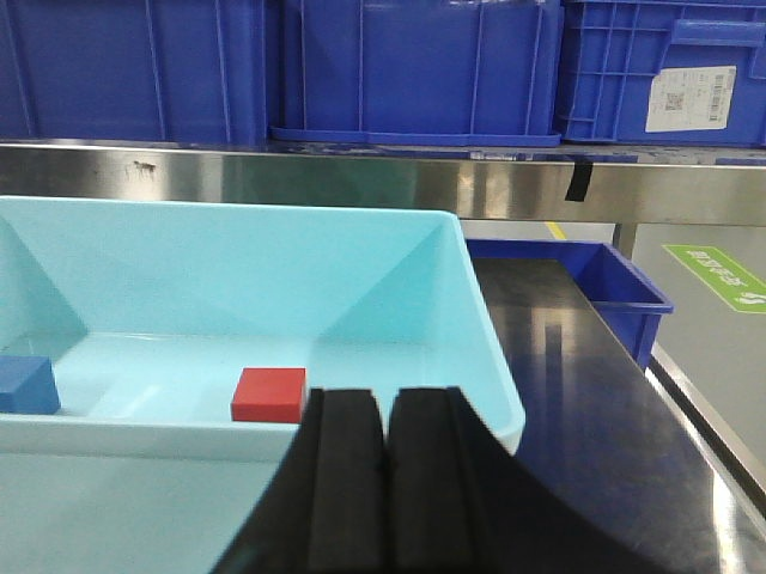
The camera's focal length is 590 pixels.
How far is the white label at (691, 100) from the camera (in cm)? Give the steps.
Real size ≈ 7.0 cm
Opposite edges: (690, 67), (692, 130)
Apparent size = √((692 − 690)² + (130 − 67)²) = 63 px
Distance = focal length × real size / apparent size = 590 × 7.0 / 63 = 65.6 cm
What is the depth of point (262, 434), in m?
0.191
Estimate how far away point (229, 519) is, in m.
0.203
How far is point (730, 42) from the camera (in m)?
0.645
